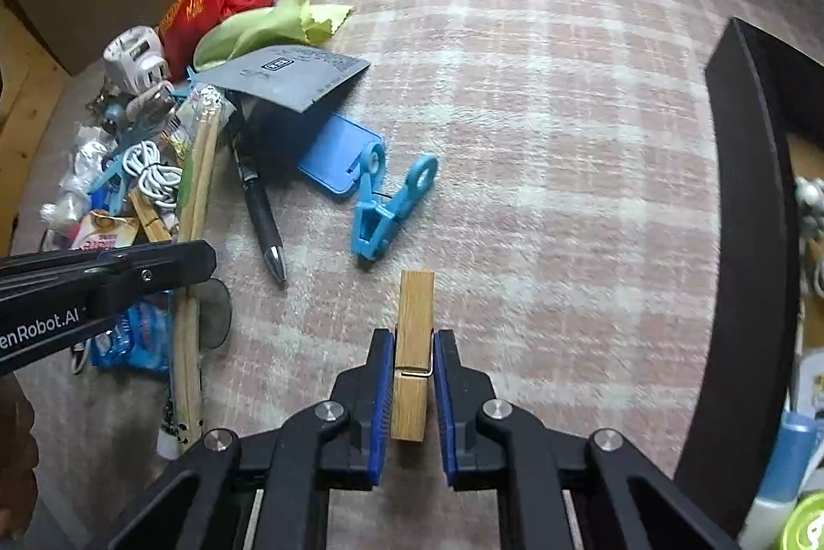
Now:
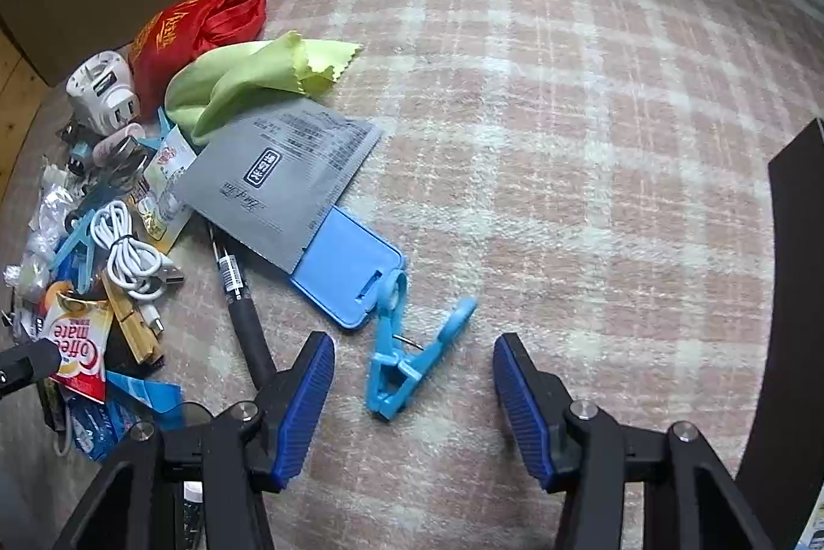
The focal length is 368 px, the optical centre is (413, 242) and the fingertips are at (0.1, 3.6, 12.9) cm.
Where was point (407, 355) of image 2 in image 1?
[384, 203]
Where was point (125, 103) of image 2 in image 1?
[157, 67]
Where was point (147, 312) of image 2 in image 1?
[168, 219]
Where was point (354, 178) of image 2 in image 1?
[347, 94]
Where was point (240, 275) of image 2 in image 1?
[255, 170]
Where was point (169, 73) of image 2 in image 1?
[198, 36]
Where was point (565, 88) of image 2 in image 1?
[513, 22]
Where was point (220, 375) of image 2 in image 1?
[233, 255]
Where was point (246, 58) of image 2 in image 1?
[263, 17]
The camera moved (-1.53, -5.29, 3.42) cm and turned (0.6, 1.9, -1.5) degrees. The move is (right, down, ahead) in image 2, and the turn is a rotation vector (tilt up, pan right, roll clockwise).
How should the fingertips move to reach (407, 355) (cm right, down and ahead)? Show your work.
Match in image 1: (384, 203)
Lens distortion: small
Corrected for the turn = (384, 203) rotated by (-0.6, -1.9, 1.5) degrees = (373, 206)
Disparity in y = 206 − 355 = -149 px
Pixels from centre = 206 − 242 = -36 px
Depth = (focal length × move down − pixels from centre × move ahead) ÷ disparity = (368 × (-5.29) − (-36) × 3.42) ÷ (-149) = (-1946.72 − (-123.12)) ÷ (-149) = -1823.6 ÷ (-149) = 12.2 cm
Right of the camera = (x − centre x) × depth ÷ focal length = (407 − 413) × 12.2 ÷ 368 = -0.2 cm
Down from the camera = (y − centre y) × depth ÷ focal length = (355 − 242) × 12.2 ÷ 368 = 3.7 cm
From the fingertips = (right, down, depth) − fingertips = (-0.2, 3.7, 12.2) − (0.1, 3.6, 12.9) = (-0.3, 0.1, -0.7) cm
If I closed now, would that point be between the fingertips? yes
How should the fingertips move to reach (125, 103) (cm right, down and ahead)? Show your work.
Match in image 1: (157, 67)
Lens distortion: too large to triangulate
Depth ≈ 18.4 cm
Right of the camera ≈ -20.2 cm
Down from the camera ≈ -9.8 cm
From the fingertips = (right, down, depth) − fingertips = (-20.2, -9.8, 18.4) − (0.1, 3.6, 12.9) = (-20.3, -13.4, 5.5) cm
If I closed now, would that point be between the fingertips? no
